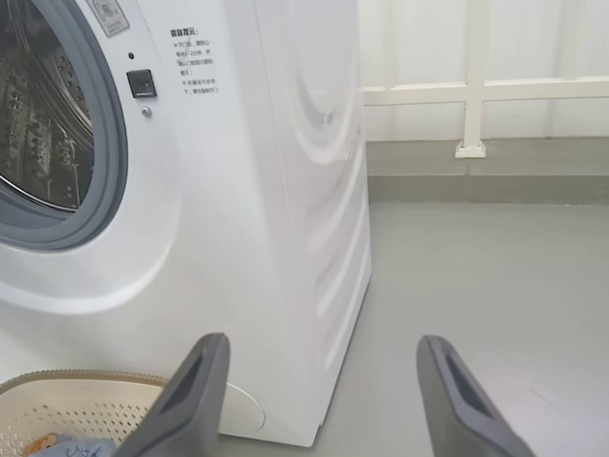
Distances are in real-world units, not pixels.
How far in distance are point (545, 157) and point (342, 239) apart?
758 millimetres

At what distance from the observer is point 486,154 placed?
1.258 m

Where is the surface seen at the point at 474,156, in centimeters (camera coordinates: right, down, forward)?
(42.8, -17.8, 124.7)

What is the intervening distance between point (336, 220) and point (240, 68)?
30.8 centimetres

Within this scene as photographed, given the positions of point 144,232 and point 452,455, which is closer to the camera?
point 452,455

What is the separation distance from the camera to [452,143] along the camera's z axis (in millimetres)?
1348

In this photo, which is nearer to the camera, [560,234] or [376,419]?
[376,419]

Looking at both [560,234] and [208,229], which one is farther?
[560,234]

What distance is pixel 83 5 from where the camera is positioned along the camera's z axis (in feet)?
1.326

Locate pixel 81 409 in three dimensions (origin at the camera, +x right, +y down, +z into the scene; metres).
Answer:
(-0.300, 0.241, 0.606)

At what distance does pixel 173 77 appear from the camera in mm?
388

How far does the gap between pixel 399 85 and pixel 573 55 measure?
396 mm

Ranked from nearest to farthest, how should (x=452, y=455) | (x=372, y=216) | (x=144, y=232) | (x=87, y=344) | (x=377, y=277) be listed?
1. (x=452, y=455)
2. (x=144, y=232)
3. (x=87, y=344)
4. (x=377, y=277)
5. (x=372, y=216)

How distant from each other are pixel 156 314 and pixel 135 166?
16.4cm

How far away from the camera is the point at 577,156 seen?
46.42 inches

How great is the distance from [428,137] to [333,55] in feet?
2.674

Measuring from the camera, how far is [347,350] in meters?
0.760

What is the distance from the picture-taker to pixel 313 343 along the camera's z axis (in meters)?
0.568

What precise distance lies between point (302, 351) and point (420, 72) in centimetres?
96.0

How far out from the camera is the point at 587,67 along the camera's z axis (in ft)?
3.780

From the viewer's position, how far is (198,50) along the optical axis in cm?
37.4

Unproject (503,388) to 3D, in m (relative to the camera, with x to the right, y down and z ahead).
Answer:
(0.283, 0.226, 0.647)

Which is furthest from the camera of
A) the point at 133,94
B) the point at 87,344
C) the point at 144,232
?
the point at 87,344
